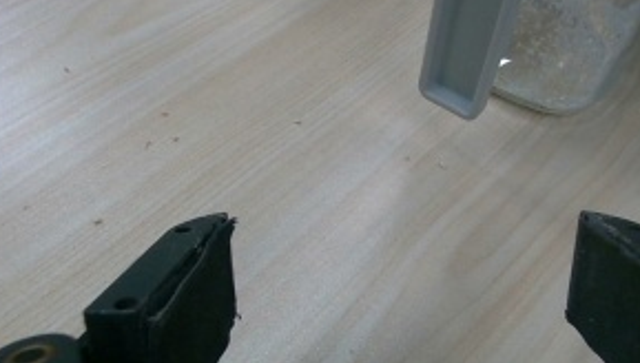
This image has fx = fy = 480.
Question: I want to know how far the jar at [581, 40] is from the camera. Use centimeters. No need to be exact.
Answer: 17 cm.

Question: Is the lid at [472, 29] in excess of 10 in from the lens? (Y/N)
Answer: N.

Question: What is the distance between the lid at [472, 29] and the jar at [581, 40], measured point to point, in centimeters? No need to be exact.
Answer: 7 cm.

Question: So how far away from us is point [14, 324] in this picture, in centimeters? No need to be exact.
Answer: 14 cm.

